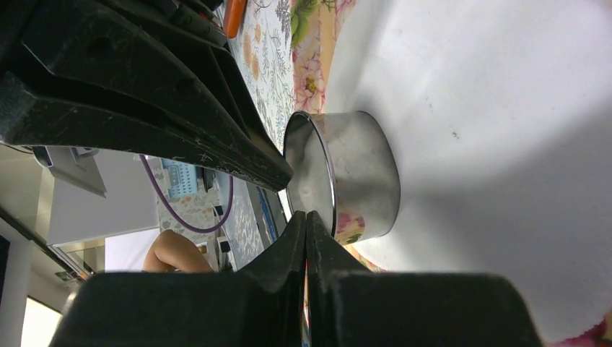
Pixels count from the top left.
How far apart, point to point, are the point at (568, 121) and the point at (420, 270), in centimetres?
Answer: Roughly 7.9 cm
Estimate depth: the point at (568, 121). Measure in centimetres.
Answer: Roughly 7.3 cm
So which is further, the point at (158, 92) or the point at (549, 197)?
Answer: The point at (158, 92)
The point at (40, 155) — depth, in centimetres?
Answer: Roughly 65.1 cm
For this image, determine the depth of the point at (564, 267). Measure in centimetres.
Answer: Roughly 8.0 cm
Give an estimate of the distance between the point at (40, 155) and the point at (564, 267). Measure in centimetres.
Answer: Roughly 85.4 cm
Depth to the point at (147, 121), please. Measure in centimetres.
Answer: Roughly 11.8 cm
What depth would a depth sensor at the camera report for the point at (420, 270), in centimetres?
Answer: Roughly 13.0 cm
